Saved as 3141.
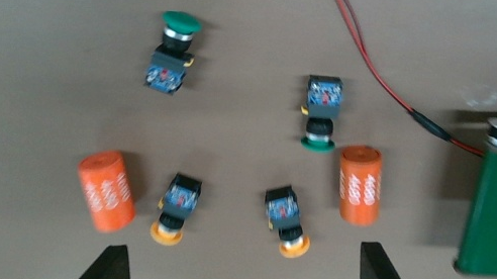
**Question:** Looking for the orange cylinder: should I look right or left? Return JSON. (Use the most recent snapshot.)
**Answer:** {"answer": "left"}

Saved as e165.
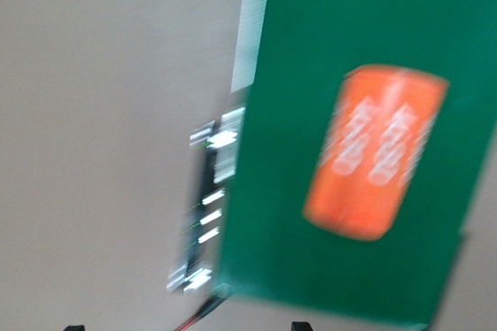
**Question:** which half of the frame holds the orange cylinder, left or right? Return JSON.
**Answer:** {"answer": "right"}

